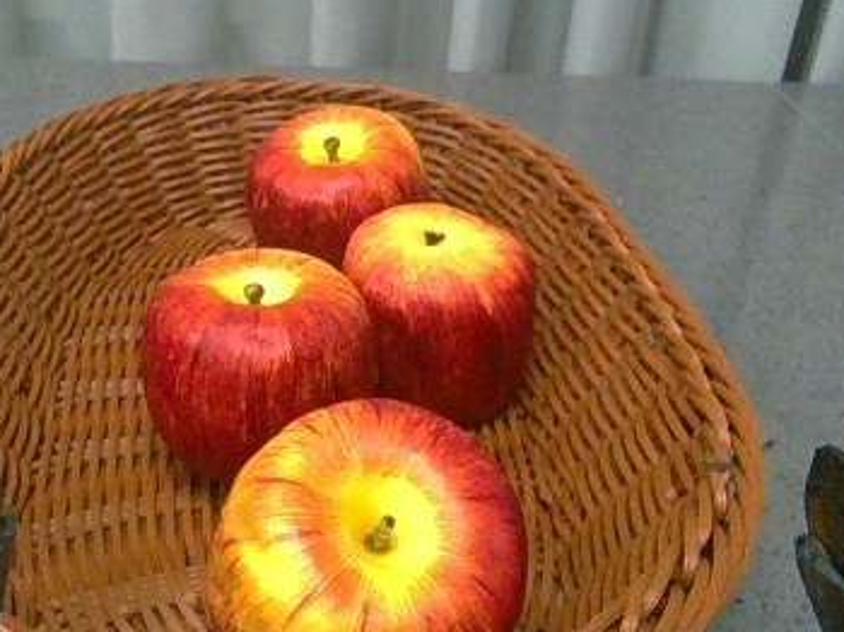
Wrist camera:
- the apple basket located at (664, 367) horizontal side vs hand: Right
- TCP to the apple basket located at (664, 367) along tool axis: 14.5 cm
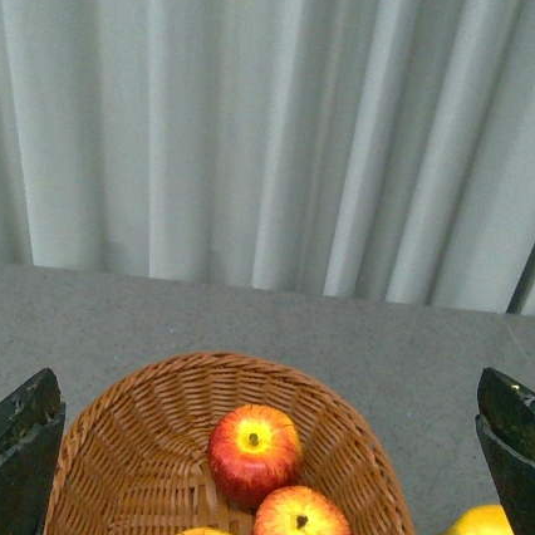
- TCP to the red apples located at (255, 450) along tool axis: 16.5 cm
